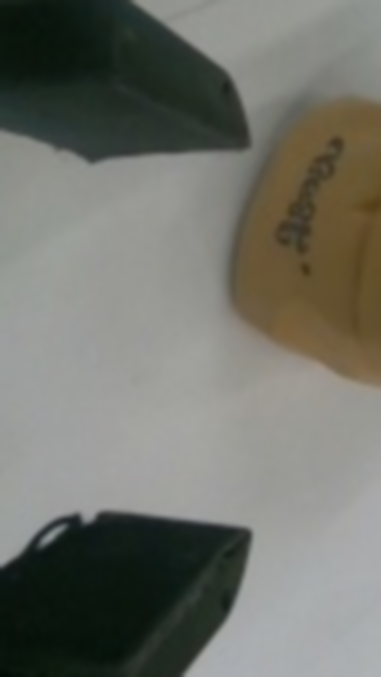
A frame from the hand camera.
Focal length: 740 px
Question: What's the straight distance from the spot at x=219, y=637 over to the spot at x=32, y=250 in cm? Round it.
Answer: 14 centimeters

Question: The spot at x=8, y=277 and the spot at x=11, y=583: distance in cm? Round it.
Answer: 11 centimeters

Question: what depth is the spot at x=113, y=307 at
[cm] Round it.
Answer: 21 centimeters

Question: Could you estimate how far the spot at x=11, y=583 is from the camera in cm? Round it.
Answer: 9 centimeters

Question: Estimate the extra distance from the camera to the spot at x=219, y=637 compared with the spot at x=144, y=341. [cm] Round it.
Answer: 3 centimeters

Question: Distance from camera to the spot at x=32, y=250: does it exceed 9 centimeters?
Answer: yes

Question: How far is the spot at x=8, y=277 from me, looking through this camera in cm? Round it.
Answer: 19 centimeters

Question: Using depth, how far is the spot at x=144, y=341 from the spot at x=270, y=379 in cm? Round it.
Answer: 5 centimeters

